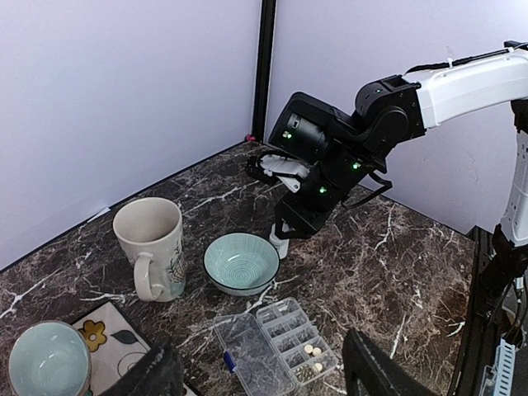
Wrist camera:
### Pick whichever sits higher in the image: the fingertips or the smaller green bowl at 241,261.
The smaller green bowl at 241,261 is higher in the image.

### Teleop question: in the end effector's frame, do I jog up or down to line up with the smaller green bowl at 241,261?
Go down.

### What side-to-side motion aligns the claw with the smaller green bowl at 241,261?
About 3.0 centimeters left.

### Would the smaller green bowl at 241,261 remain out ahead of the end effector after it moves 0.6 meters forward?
nope

